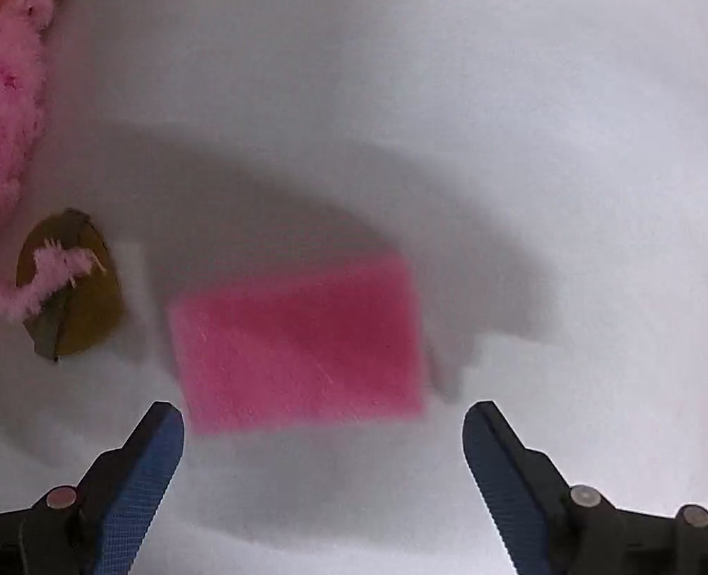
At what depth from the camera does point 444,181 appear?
109 mm

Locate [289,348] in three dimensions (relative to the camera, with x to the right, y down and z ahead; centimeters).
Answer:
(-1.7, 1.6, 11.3)

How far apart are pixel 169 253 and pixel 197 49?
6.1 centimetres

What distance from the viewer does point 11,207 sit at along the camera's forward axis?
0.367ft

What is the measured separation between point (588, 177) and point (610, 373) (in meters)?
0.057

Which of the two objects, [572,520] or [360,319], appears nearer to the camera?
[572,520]

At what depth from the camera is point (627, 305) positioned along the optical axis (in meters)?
0.110

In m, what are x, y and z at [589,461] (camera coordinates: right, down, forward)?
(0.075, 0.053, 0.114)

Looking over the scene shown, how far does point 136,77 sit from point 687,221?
177mm

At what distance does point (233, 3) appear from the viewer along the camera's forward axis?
10.6cm

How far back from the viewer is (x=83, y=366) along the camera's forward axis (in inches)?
4.55

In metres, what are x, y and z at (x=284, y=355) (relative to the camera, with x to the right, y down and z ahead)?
(-0.018, 0.018, 0.114)

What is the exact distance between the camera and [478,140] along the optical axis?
0.108 meters

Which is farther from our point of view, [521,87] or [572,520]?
[521,87]

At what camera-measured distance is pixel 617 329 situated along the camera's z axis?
11.1cm

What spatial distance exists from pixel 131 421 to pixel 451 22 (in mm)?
152

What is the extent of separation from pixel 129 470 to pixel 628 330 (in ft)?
0.441

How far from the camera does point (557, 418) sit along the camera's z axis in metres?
0.113

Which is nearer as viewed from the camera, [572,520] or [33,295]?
[572,520]

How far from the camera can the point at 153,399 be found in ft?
0.379

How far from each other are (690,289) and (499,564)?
10.8 centimetres
